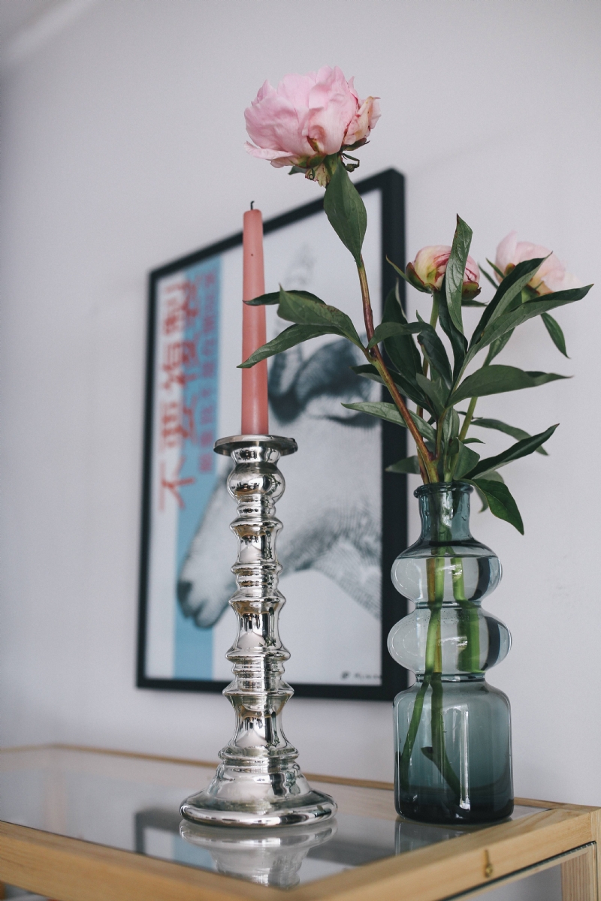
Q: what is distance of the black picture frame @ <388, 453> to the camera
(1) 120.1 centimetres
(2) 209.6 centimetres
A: 1
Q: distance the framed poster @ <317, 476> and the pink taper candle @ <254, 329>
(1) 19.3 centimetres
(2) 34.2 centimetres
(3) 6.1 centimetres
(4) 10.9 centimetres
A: 2
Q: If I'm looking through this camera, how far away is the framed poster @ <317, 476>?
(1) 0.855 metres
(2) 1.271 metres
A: 2
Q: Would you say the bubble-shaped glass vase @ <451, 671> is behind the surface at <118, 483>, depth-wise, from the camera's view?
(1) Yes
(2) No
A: 2
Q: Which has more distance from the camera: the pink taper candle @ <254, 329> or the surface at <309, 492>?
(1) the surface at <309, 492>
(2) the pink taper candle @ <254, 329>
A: 1
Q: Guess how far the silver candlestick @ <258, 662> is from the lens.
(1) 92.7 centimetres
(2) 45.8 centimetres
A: 1
